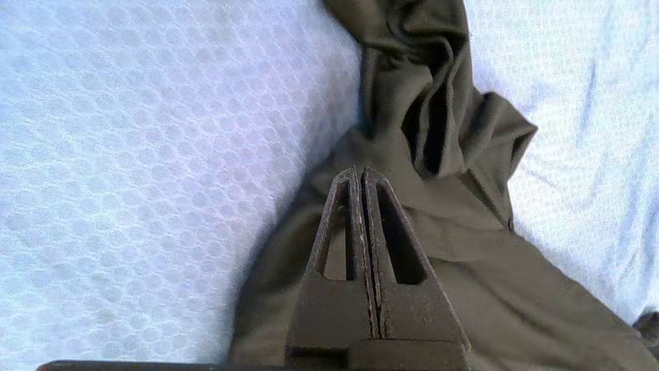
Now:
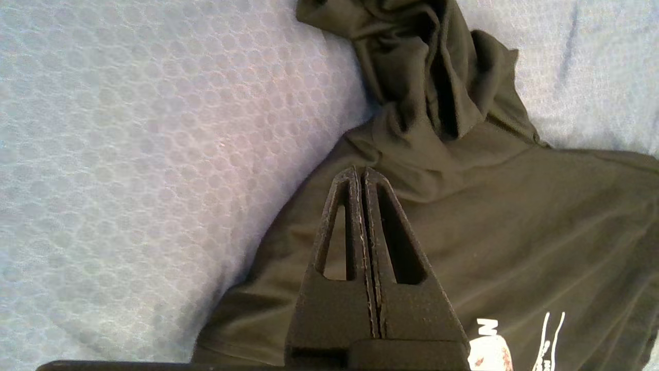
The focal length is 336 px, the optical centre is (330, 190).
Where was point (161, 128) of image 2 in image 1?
[214, 182]
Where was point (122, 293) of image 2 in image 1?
[165, 348]
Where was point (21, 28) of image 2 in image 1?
[95, 90]
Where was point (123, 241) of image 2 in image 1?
[170, 295]
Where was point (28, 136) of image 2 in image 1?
[89, 192]
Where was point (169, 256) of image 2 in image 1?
[213, 309]
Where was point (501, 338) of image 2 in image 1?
out of view
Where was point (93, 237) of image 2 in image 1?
[141, 291]
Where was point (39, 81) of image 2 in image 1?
[105, 139]
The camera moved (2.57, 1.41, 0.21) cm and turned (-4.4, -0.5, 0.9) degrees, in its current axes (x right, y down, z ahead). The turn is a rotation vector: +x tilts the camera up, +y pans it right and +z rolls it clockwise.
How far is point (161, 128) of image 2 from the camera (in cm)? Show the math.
In image 1: (214, 182)
Lens distortion: small
With the camera's turn undone = (214, 182) rotated by (4.4, 0.5, -0.9) degrees = (216, 158)
Parallax in x = 216 - 161 = 55 px
Pixels from centre = 216 - 330 = -114 px
Depth = (focal length * move right - pixels from centre * move ahead) / parallax = (336 * 2.57 - (-114) * 0.21) / 55 = (863.52 - (-23.94)) / 55 = 887.46 / 55 = 16.1 cm
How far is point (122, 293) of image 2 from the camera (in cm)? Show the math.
In image 1: (165, 348)
Lens distortion: small
With the camera's turn undone = (165, 348) rotated by (4.4, 0.5, -0.9) degrees = (176, 319)
Parallax in x = 176 - 122 = 54 px
Pixels from centre = 176 - 330 = -154 px
Depth = (focal length * move right - pixels from centre * move ahead) / parallax = (336 * 2.57 - (-154) * 0.21) / 54 = (863.52 - (-32.34)) / 54 = 895.86 / 54 = 16.6 cm
